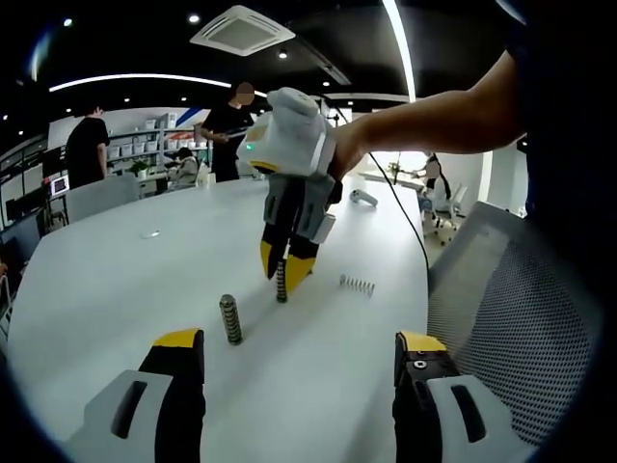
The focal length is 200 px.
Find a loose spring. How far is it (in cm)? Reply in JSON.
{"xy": [357, 283], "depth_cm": 30.3}
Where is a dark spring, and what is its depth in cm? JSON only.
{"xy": [281, 281], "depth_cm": 24.1}
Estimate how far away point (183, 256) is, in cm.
33.9
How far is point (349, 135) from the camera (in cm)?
21.2
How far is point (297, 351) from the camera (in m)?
0.18
